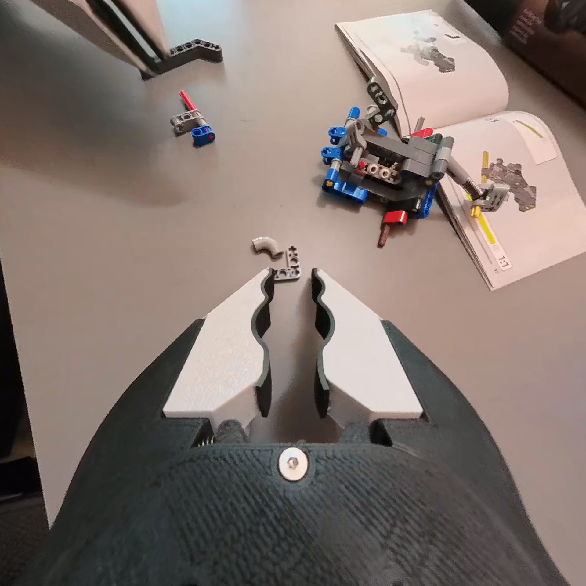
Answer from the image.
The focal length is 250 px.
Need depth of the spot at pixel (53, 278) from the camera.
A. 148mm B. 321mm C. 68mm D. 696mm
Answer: A
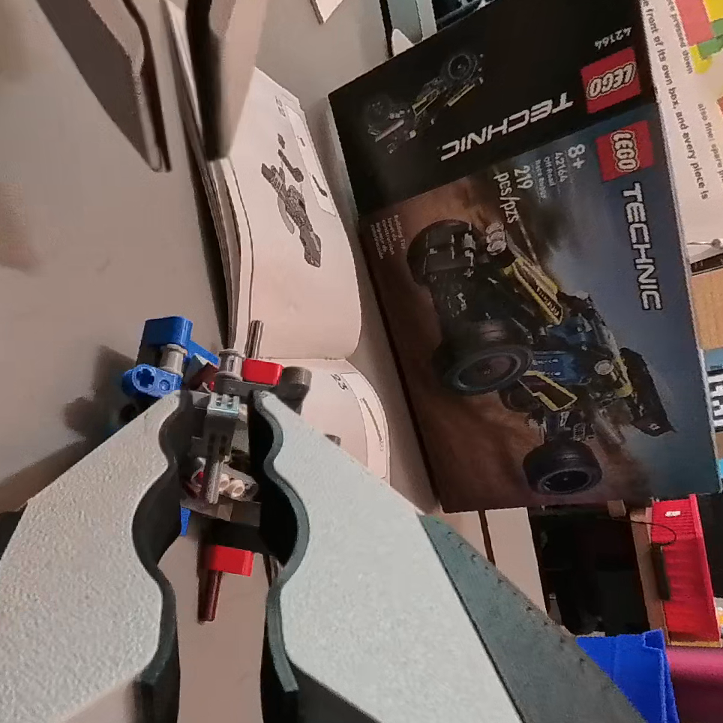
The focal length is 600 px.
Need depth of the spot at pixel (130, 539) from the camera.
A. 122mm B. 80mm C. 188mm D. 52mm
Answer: B
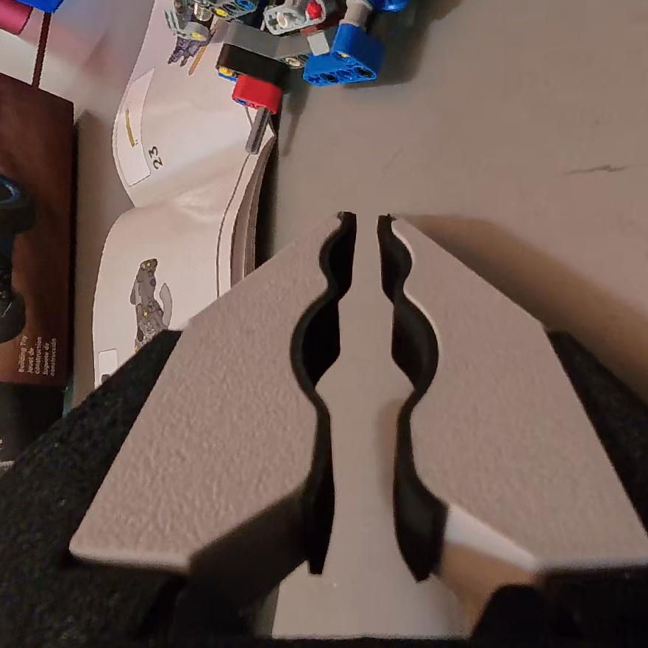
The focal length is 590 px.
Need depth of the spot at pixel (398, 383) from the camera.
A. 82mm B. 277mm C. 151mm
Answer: C
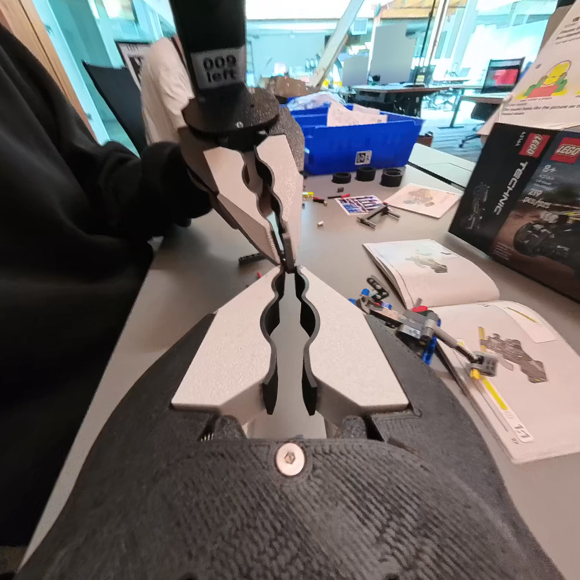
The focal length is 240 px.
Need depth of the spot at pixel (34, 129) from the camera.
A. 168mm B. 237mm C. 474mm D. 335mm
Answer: B
